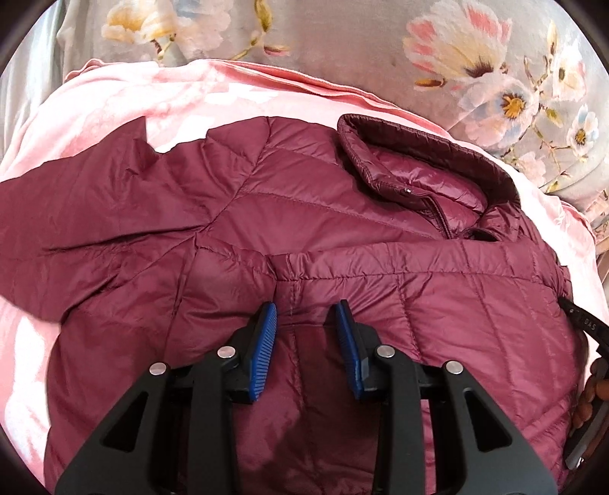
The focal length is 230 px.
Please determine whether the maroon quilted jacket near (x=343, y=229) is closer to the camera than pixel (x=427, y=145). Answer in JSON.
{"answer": true}
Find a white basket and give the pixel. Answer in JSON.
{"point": null}
